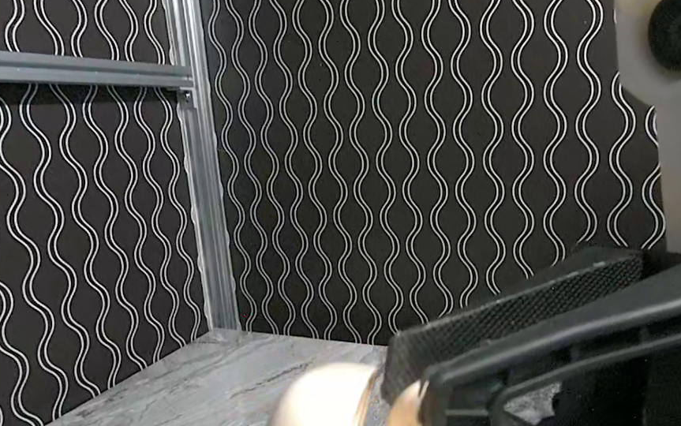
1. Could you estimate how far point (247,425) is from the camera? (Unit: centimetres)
62.2
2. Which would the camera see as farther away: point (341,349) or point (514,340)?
point (341,349)
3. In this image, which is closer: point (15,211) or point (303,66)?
point (15,211)
